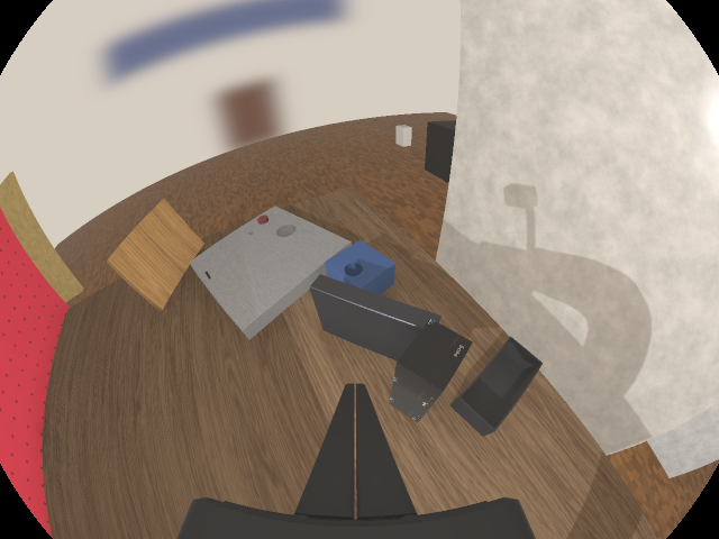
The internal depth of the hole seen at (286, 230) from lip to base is 1 in.
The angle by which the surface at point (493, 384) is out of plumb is 90 deg.
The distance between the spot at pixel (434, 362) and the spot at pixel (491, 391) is 6 in.
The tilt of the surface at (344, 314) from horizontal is 90 deg.
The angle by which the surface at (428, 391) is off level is 90 deg.
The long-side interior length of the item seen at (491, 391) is 4 in.
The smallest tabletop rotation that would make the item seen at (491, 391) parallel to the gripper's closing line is 37 deg.
